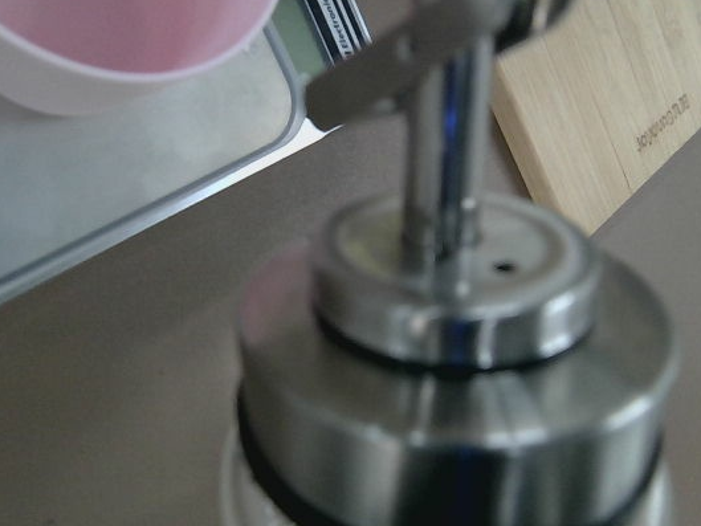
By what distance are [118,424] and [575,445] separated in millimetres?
173

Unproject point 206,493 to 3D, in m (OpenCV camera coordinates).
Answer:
(-0.060, 0.096, 0.255)

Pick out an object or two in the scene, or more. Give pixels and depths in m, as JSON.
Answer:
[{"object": "chrome cap", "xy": [455, 327], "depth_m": 0.133}, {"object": "cup", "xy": [104, 11], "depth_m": 0.192}]

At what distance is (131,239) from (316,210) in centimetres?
8.3

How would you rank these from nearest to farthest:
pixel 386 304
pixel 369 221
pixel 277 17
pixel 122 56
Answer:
pixel 386 304 < pixel 369 221 < pixel 122 56 < pixel 277 17

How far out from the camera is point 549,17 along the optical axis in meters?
0.11

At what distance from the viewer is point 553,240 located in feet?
0.55

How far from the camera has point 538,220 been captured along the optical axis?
17.8 cm

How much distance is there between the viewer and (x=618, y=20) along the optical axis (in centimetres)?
37.4

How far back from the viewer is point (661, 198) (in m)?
0.43

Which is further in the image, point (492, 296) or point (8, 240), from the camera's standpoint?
point (8, 240)

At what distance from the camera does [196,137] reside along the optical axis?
215mm

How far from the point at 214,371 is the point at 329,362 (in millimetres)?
130

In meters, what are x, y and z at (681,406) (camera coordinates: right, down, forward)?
(0.239, 0.103, 0.440)

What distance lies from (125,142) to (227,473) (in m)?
0.14

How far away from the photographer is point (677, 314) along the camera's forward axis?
0.44 m

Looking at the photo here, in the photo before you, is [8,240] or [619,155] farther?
[619,155]

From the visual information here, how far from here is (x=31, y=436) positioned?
221 millimetres
